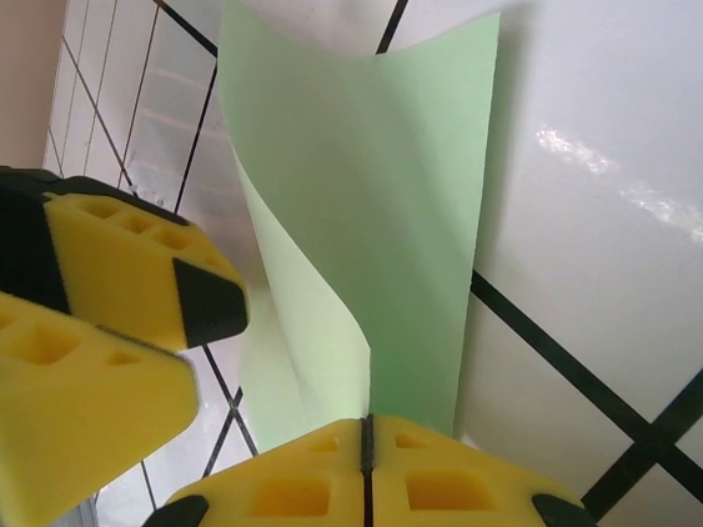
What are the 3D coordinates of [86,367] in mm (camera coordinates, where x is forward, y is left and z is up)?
(92, 50, -19)

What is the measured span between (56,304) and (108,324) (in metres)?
0.016

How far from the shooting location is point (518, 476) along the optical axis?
0.067 m

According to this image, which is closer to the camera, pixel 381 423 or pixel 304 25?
pixel 381 423

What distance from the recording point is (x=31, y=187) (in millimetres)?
140

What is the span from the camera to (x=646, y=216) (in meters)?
0.076

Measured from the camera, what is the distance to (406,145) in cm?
11.1

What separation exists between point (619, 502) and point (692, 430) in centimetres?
1.7

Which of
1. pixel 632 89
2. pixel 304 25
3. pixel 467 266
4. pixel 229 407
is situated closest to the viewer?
pixel 632 89

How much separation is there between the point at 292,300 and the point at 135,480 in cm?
21.7

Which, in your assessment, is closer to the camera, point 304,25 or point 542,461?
point 542,461

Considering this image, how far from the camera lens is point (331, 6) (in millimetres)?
144

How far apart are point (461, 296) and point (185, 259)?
3.10 inches

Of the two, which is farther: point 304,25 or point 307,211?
point 304,25

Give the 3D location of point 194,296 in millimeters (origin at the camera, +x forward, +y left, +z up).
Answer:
(140, 44, -9)

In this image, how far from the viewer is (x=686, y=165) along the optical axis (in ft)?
0.238

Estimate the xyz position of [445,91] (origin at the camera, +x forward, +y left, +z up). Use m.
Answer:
(0.105, -0.020, 0.037)

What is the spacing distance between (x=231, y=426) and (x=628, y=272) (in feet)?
0.487

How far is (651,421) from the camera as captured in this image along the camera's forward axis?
0.245 ft

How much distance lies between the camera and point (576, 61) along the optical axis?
8.6 centimetres

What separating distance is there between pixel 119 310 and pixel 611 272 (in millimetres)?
129

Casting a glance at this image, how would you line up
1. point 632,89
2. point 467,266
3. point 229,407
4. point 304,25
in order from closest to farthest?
point 632,89 < point 467,266 < point 304,25 < point 229,407

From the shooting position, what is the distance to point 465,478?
0.069 meters
